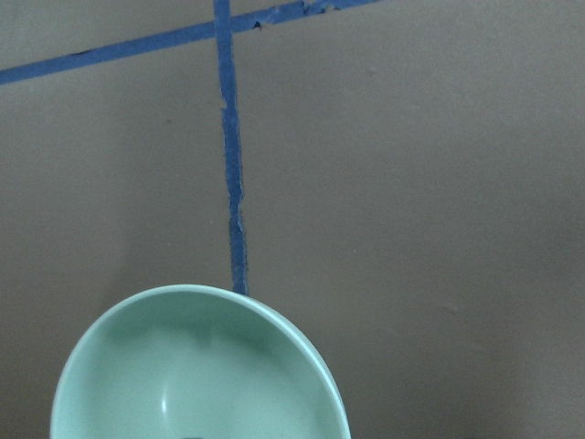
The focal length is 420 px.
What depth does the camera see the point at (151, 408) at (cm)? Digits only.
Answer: 22.2
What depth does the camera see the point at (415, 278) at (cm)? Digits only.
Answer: 21.1
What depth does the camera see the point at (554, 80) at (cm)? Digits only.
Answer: 20.1
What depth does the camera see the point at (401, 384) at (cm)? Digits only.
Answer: 21.0
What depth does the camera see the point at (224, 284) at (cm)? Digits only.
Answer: 23.6
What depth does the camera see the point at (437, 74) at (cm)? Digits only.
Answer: 21.4
